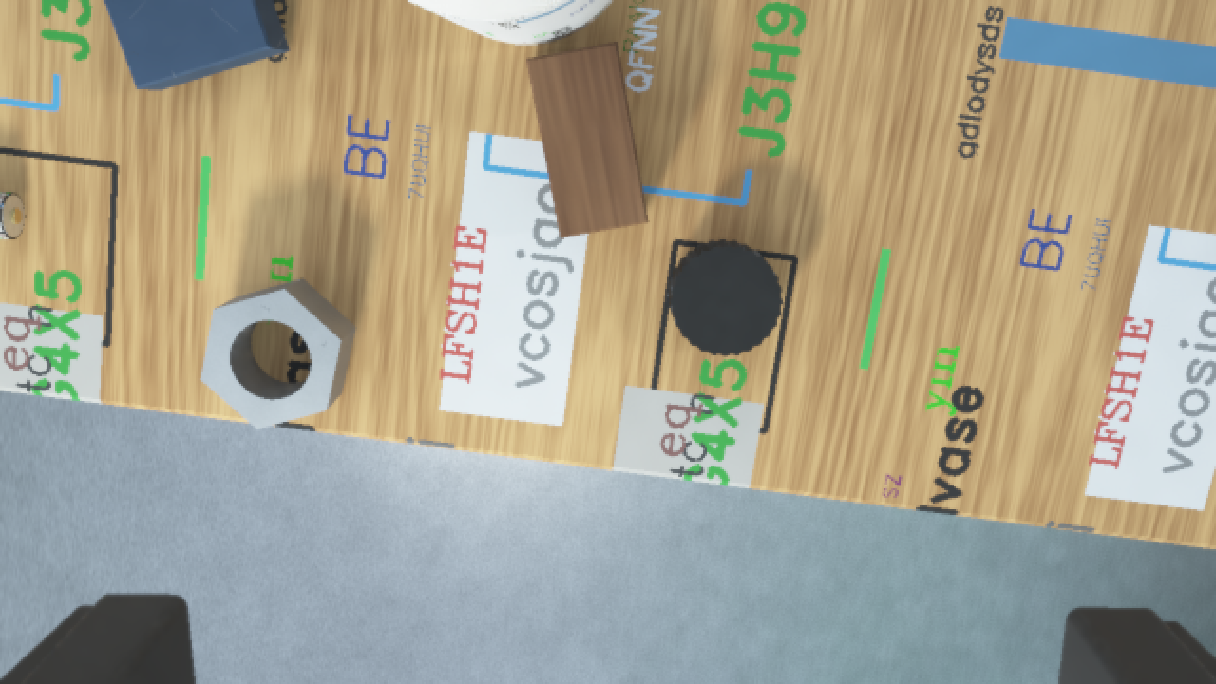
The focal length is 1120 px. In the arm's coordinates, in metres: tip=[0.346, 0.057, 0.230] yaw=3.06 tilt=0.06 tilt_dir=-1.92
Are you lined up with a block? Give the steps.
Block: pixel (588, 139)
Going straight down, the gripper lands at: (615, 264)
Offset right in the picture ≈ -0.008 m
Offset up in the picture ≈ 0.038 m
Picture right, in the arm's axes = (cos(yaw), sin(yaw)) = (cos(3.06), sin(3.06)) = (-0.997, 0.082)
Picture up, in the arm's axes = (-sin(yaw), cos(yaw)) = (-0.082, -0.997)
Move = offset right × picture right + offset up × picture up = -0.008 × (-0.997, 0.082) + 0.038 × (-0.082, -0.997) = (0.005, -0.039) m
Goal = tip + move = (0.346, 0.057) + (0.005, -0.039) = (0.351, 0.018) m
Length of the move = √(0.005² + (-0.039)²) = 0.039 m
Lined up (within 0.02 m)? 0.039 ≥ 0.02, so no
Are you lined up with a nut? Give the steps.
Nut: pixel (244, 371)
Going straight down, the gripper lands at: (615, 264)
Offset right in the picture ≈ -0.113 m
Offset up in the picture ≈ -0.032 m
Picture right, in the arm's axes = (cos(yaw), sin(yaw)) = (cos(3.06), sin(3.06)) = (-0.997, 0.082)
Picture up, in the arm's axes = (-sin(yaw), cos(yaw)) = (-0.082, -0.997)
Move = offset right × picture right + offset up × picture up = -0.113 × (-0.997, 0.082) + (-0.032) × (-0.082, -0.997) = (0.115, 0.023) m
Goal = tip + move = (0.346, 0.057) + (0.115, 0.023) = (0.461, 0.080) m
Length of the move = √(0.115² + 0.023²) = 0.117 m
Lined up (within 0.02 m)? 0.117 ≥ 0.02, so no
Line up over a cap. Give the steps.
Cap: pixel (724, 297)
Going straight down, the gripper lands at: (615, 264)
Offset right in the picture ≈ 0.033 m
Offset up in the picture ≈ -0.007 m
Picture right, in the arm's axes = (cos(yaw), sin(yaw)) = (cos(3.06), sin(3.06)) = (-0.997, 0.082)
Picture up, in the arm's axes = (-sin(yaw), cos(yaw)) = (-0.082, -0.997)
Move = offset right × picture right + offset up × picture up = 0.033 × (-0.997, 0.082) + (-0.007) × (-0.082, -0.997) = (-0.032, 0.010) m
Goal = tip + move = (0.346, 0.057) + (-0.032, 0.010) = (0.314, 0.067) m
Length of the move = √((-0.032)² + 0.010²) = 0.034 m
Lined up before moving (within 0.02 m)? 0.034 ≥ 0.02, so no
